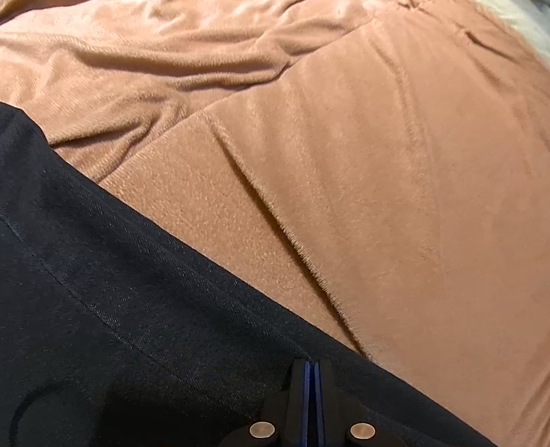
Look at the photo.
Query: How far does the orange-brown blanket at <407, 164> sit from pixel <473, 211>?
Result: 6 cm
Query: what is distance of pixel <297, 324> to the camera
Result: 13 cm
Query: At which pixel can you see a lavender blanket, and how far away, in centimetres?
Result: There isn't a lavender blanket in this view.
